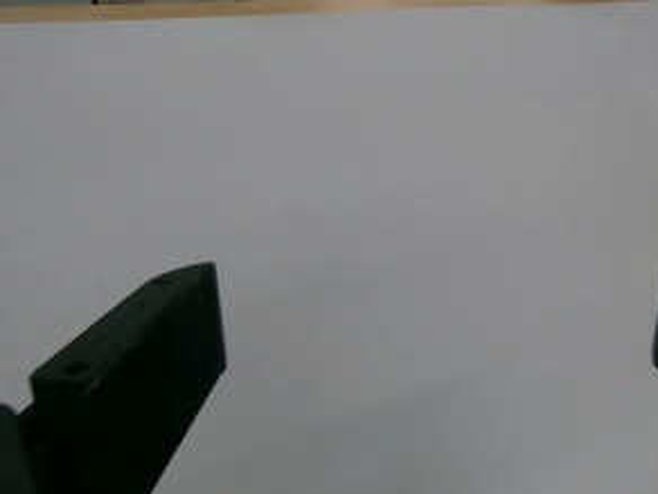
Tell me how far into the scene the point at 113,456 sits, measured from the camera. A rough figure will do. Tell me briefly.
6 centimeters or so.
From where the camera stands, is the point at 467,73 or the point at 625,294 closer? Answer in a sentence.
It's the point at 625,294.
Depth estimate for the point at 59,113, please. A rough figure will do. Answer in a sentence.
The camera is 30 centimeters from the point at 59,113.
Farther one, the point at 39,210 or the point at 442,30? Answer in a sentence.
The point at 442,30 is deeper.
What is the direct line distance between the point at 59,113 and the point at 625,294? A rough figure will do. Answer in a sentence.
It's about 32 centimeters.
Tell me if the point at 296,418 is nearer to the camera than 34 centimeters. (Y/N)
Y
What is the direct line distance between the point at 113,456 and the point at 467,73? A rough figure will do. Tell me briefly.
Close to 37 centimeters.
